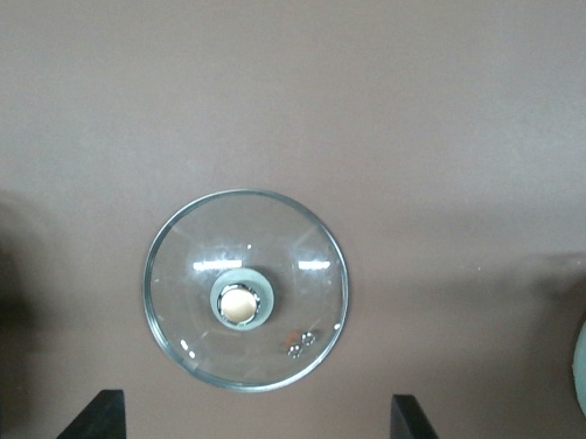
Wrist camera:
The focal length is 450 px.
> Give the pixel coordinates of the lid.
(245, 293)
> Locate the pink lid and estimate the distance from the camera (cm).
Not visible
